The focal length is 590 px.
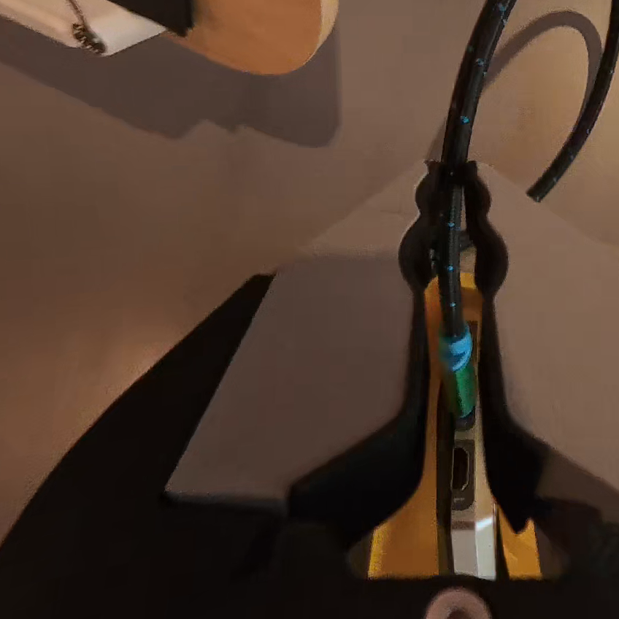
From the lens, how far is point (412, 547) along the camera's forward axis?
11.45 inches

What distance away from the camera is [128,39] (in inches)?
8.15

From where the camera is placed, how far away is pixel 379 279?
3.77 inches

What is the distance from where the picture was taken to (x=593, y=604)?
5.1 cm

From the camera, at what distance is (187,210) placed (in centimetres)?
30.7

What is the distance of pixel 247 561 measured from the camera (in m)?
0.066

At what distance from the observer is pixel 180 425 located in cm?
8.0

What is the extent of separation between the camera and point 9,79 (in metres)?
0.327

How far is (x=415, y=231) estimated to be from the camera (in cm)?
10.5
